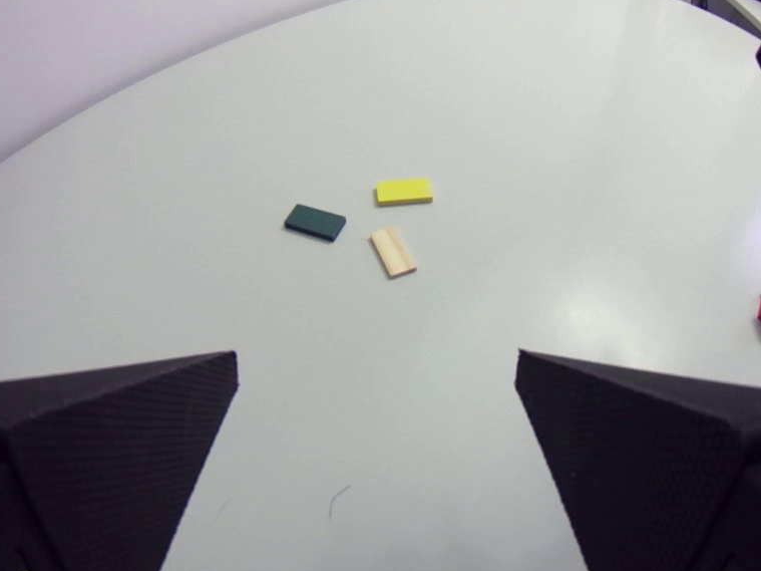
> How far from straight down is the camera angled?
34 deg
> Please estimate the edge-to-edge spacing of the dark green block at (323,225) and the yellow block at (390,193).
3 centimeters
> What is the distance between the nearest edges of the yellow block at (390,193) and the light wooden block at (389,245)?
3 centimeters
